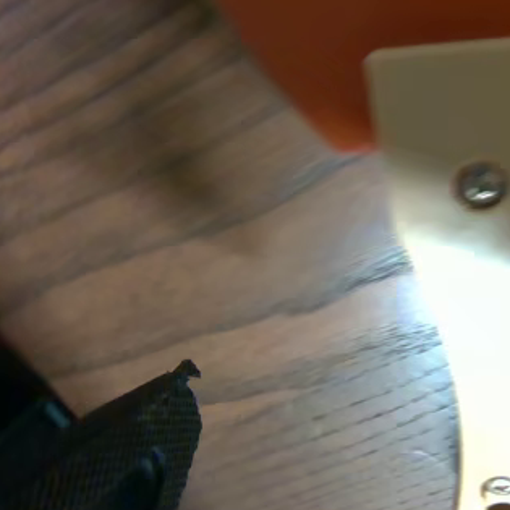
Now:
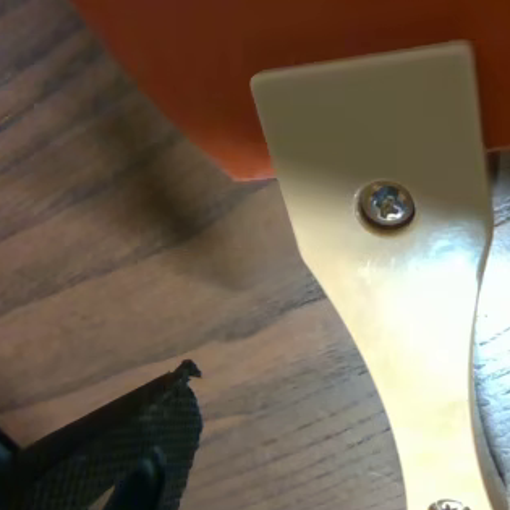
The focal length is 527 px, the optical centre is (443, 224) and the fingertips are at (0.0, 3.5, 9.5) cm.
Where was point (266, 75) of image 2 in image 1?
[382, 53]
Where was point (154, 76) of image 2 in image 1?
[268, 52]
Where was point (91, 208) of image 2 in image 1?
[174, 178]
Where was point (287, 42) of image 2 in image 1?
[402, 26]
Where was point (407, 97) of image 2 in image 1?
out of view
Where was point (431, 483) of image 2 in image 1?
[488, 459]
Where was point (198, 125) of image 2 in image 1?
[304, 98]
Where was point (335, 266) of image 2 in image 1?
[427, 242]
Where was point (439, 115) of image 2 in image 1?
out of view
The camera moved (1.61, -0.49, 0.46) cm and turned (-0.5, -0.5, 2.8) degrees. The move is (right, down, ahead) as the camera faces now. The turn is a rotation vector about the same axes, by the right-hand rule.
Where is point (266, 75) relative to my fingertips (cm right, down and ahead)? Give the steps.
In image 1: (382, 53)
Lens distortion: small
With the camera's turn undone = (382, 53) rotated by (0.5, 0.5, -2.8) degrees = (378, 51)
Parallax in x = 378 - 266 = 112 px
Pixels from centre = 378 - 443 = -65 px
Depth = (focal length * move right - pixels from centre * move ahead) / parallax = (527 * 1.61 - (-65) * 0.46) / 112 = (848.47 - (-29.9)) / 112 = 878.37 / 112 = 7.8 cm
Right of the camera = (x - centre x) * depth / focal length = (266 - 443) * 7.8 / 527 = -2.6 cm
Down from the camera = (y - centre y) * depth / focal length = (75 - 224) * 7.8 / 527 = -2.2 cm
From the fingertips = (right, down, depth) - fingertips = (-2.6, -2.2, 7.8) - (0.0, 3.5, 9.5) = (-2.6, -5.7, -1.7) cm
Is that point where the fingertips would close? no
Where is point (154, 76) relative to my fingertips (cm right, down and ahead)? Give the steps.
In image 1: (268, 52)
Lens distortion: small
With the camera's turn undone = (268, 52) rotated by (0.5, 0.5, -2.8) degrees = (264, 56)
Parallax in x = 264 - 154 = 110 px
Pixels from centre = 264 - 443 = -179 px
Depth = (focal length * move right - pixels from centre * move ahead) / parallax = (527 * 1.61 - (-179) * 0.46) / 110 = (848.47 - (-82.34)) / 110 = 930.81 / 110 = 8.5 cm
Right of the camera = (x - centre x) * depth / focal length = (154 - 443) * 8.5 / 527 = -4.7 cm
Down from the camera = (y - centre y) * depth / focal length = (76 - 224) * 8.5 / 527 = -2.4 cm
From the fingertips = (right, down, depth) - fingertips = (-4.7, -2.4, 8.5) - (0.0, 3.5, 9.5) = (-4.7, -5.9, -1.0) cm
Is that point where the fingertips would close? no
